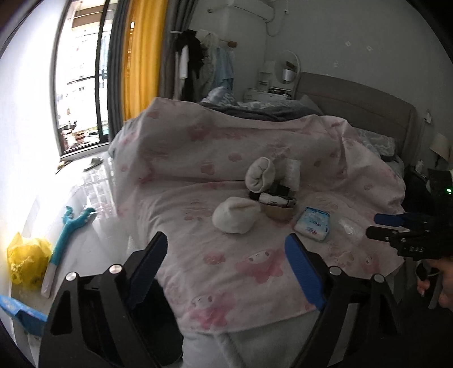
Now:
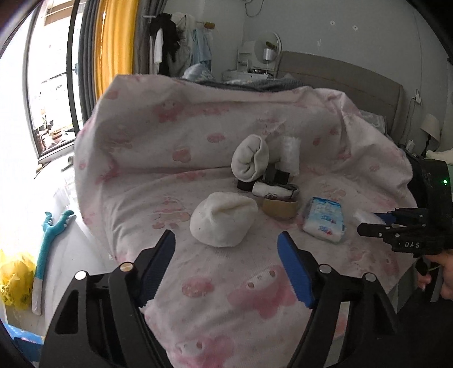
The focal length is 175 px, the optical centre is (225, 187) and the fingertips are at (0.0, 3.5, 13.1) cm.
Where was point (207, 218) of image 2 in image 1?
[226, 212]
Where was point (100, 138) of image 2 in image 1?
[142, 149]
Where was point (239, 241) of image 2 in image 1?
[247, 231]
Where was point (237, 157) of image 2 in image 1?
[249, 173]
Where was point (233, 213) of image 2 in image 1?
[244, 210]
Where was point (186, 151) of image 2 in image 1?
[211, 166]
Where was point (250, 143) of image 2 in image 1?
[260, 163]
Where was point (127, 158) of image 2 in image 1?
[163, 167]
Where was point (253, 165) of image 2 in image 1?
[261, 180]
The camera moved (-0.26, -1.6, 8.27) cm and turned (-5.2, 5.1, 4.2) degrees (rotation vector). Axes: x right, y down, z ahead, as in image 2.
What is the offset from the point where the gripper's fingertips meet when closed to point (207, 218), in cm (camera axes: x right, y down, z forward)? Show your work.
Same point in image 1: (226, 212)
Lens distortion: small
Corrected for the turn = (226, 212) rotated by (5.2, -5.1, -4.2) degrees = (212, 196)
Disparity in y = 196 - 218 = -22 px
Pixels from centre = 196 - 187 = 9 px
Depth = (focal length × move down - pixels from centre × move ahead) / disparity = (175 × (-1.6) - 9 × 8.27) / (-22) = (-280 - 74.43) / (-22) = -354.43 / (-22) = 16.1 cm
Right of the camera = (x - centre x) × depth / focal length = (207 - 225) × 16.1 / 175 = -1.7 cm
Down from the camera = (y - centre y) × depth / focal length = (218 - 187) × 16.1 / 175 = 2.9 cm
Offset = (right, down, depth) - fingertips = (-1.7, 2.9, 16.1) - (0.0, 3.5, 13.1) = (-1.7, -0.6, 3.0) cm
Between the fingers? no
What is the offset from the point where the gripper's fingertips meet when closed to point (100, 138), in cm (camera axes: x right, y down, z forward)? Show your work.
Same point in image 1: (142, 149)
Lens distortion: too large to triangulate
Estimated depth ≈ 22.6 cm
Right of the camera ≈ -20.6 cm
Down from the camera ≈ -8.1 cm
Offset = (right, down, depth) - fingertips = (-20.6, -8.1, 22.6) - (0.0, 3.5, 13.1) = (-20.6, -11.6, 9.5) cm
Between the fingers? no
